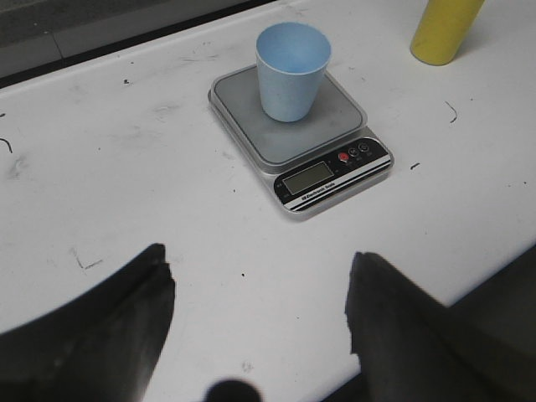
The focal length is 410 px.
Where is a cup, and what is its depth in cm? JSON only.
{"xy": [293, 49], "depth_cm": 43.2}
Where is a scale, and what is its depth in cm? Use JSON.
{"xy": [315, 161], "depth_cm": 45.2}
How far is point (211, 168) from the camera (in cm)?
46.5
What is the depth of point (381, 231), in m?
0.43
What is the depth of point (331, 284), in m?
0.40
